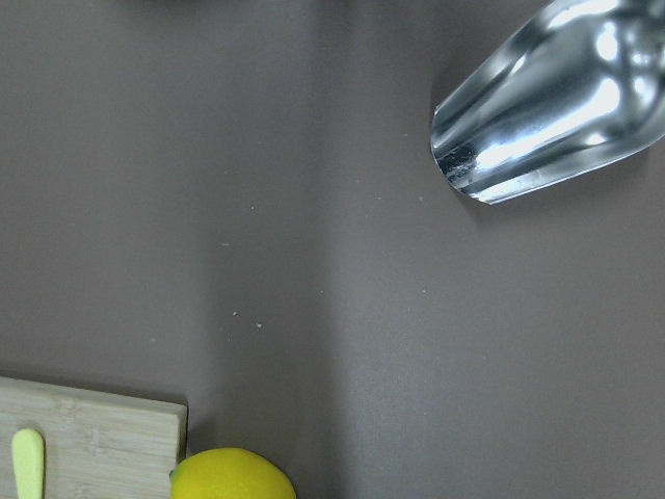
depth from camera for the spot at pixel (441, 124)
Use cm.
30.4 centimeters
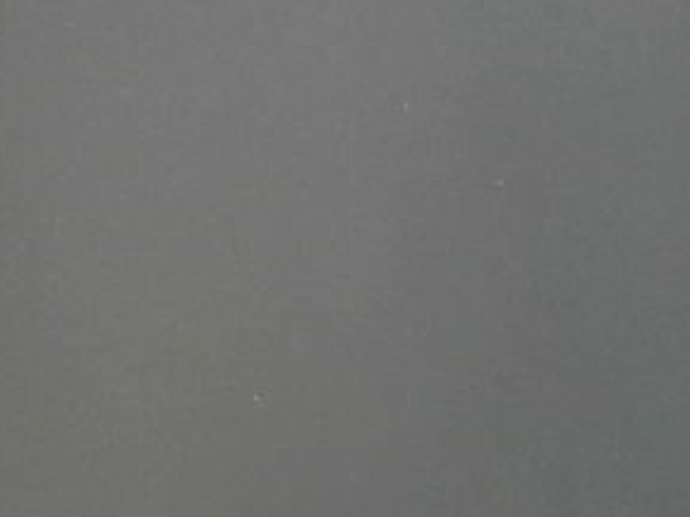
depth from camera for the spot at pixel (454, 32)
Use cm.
38.6 centimeters
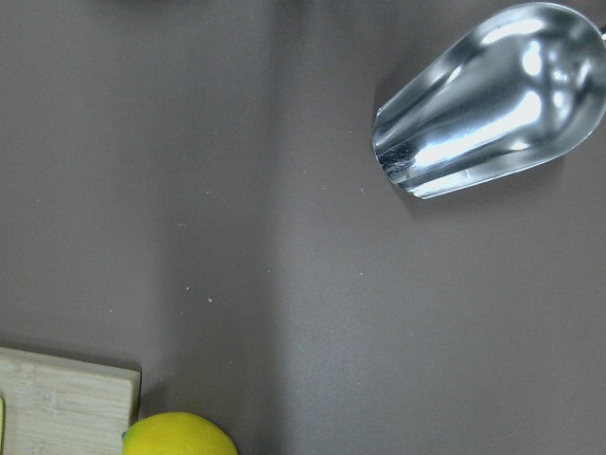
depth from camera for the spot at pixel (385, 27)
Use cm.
31.1 centimeters
